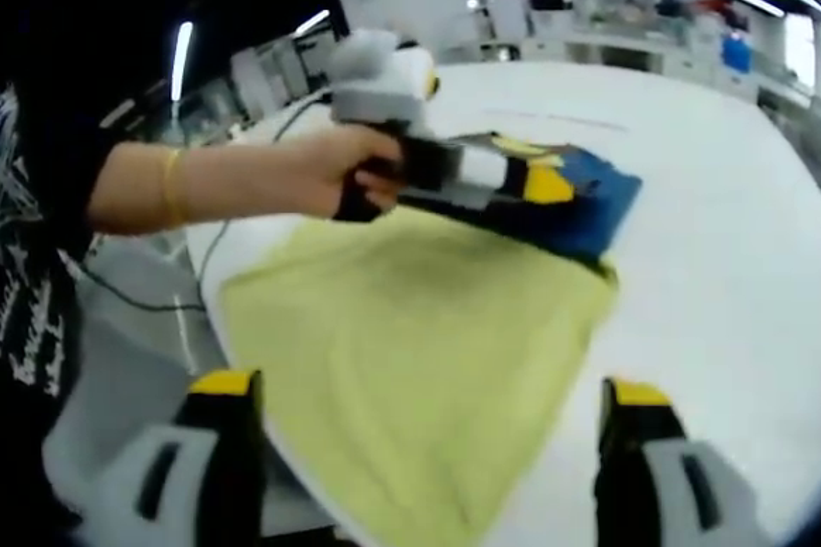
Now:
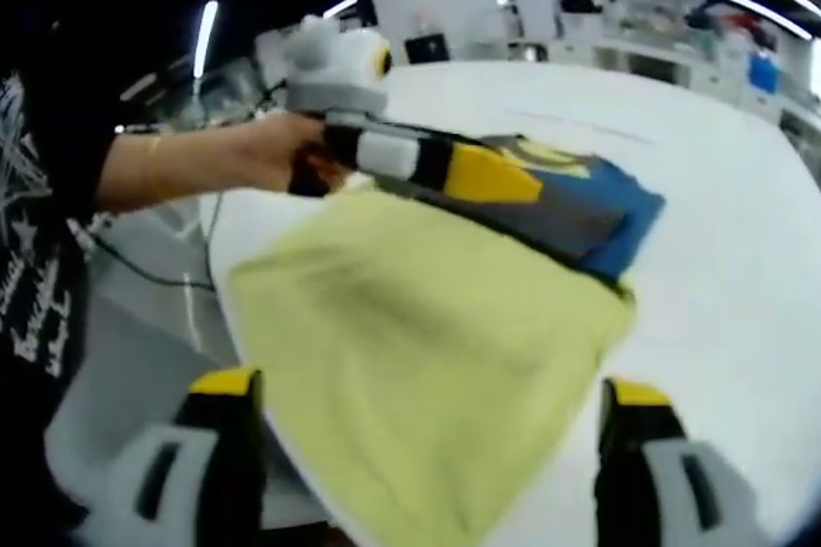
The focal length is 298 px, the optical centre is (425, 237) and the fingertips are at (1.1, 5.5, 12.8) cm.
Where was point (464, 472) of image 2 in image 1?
[460, 470]
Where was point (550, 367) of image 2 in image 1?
[539, 353]
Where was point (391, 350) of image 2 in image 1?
[384, 348]
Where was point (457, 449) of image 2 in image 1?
[452, 445]
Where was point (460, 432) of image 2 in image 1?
[454, 427]
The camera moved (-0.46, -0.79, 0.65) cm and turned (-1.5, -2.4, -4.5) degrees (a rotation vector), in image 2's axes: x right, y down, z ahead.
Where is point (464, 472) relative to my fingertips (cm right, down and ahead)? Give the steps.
In image 1: (460, 470)
Lens distortion: too large to triangulate
Depth by eye ~ 13.0 cm
Right of the camera ~ 2.2 cm
Down from the camera ~ 13.5 cm
Offset = (right, down, depth) - fingertips = (2.2, 13.5, 13.0) - (1.1, 5.5, 12.8) = (1.1, 8.0, 0.2) cm
Is that point where the fingertips would close? no
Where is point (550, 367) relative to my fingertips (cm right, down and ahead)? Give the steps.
In image 1: (539, 353)
Lens distortion: too large to triangulate
Depth by eye ~ 16.6 cm
Right of the camera ~ 8.1 cm
Down from the camera ~ 8.3 cm
Offset = (right, down, depth) - fingertips = (8.1, 8.3, 16.6) - (1.1, 5.5, 12.8) = (7.0, 2.8, 3.8) cm
Is that point where the fingertips would close? no
